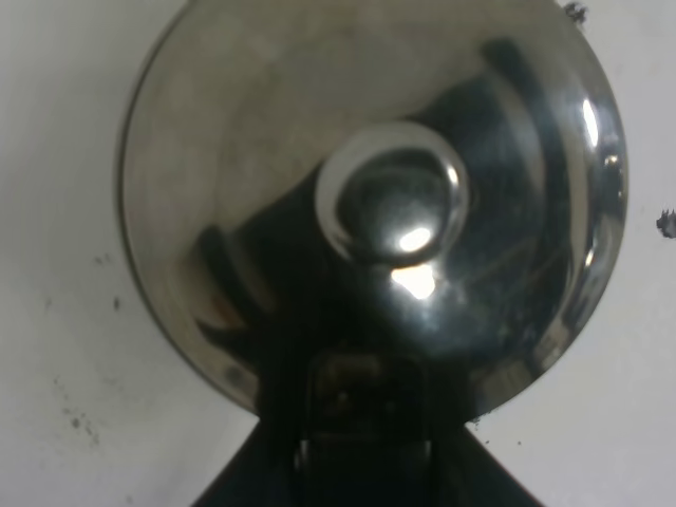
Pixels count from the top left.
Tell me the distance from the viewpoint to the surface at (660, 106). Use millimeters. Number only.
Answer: 195
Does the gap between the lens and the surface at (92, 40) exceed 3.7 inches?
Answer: yes
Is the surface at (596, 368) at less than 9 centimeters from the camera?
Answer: no
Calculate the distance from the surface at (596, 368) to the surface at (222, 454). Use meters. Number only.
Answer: 0.109
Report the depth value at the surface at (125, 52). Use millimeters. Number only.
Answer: 188
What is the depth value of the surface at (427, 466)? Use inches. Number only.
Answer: 3.9
